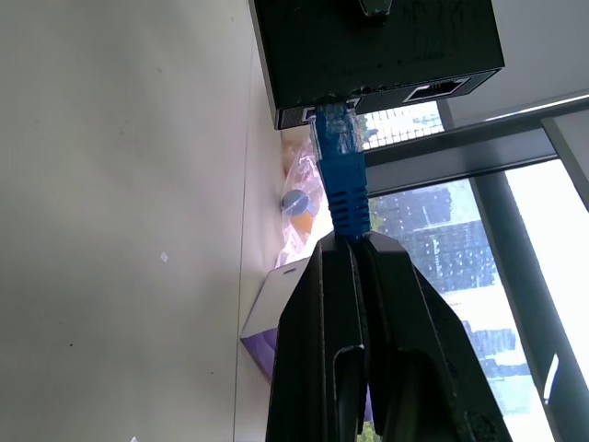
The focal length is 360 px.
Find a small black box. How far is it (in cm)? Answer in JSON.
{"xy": [428, 51], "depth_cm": 8.3}
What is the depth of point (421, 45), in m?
0.083
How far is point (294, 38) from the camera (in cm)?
8.3
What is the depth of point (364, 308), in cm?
6.8
